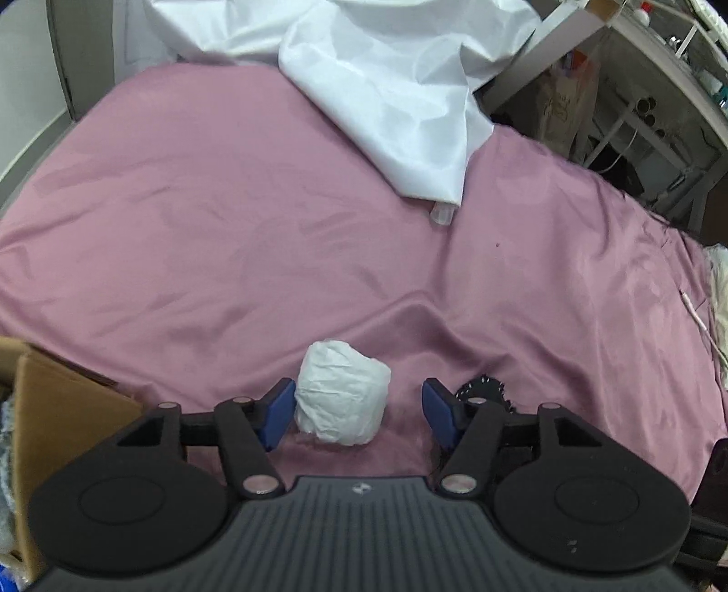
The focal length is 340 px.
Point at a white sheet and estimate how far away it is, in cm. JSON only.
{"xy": [391, 87], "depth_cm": 32.0}
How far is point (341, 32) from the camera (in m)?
0.317
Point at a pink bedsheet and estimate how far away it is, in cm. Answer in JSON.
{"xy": [228, 219], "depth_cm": 20.2}
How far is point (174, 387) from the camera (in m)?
0.150
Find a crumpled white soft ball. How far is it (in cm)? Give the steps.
Location: (341, 394)
Opposite edges: (326, 443), (354, 349)
Apparent size = √((354 - 326)² + (443 - 349)²) = 98 px
Real size ≈ 4.4 cm
Depth = focal length · real size / apparent size = 340 · 4.4 / 98 = 15.3 cm
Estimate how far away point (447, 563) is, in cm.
4.0
